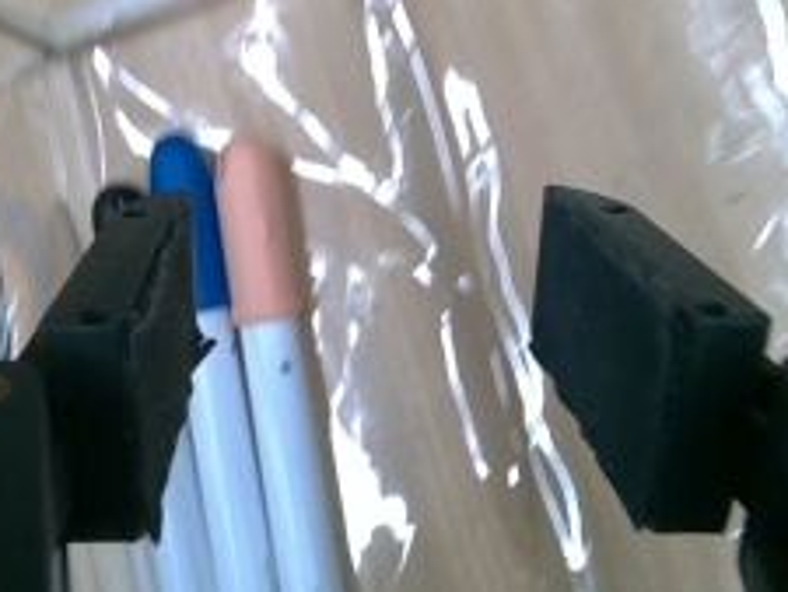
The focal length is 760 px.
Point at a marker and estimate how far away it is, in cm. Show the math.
Location: (260, 243)
Edges: (245, 380), (307, 371)
Span in the image = √((307 - 245)² + (380 - 371)²) = 63 px
True span ≈ 1.5 cm
Depth = focal length · true span / span in the image = 760 · 1.5 / 63 = 18.1 cm
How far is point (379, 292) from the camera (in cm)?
19.2
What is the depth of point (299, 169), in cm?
20.0
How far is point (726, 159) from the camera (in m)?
0.176
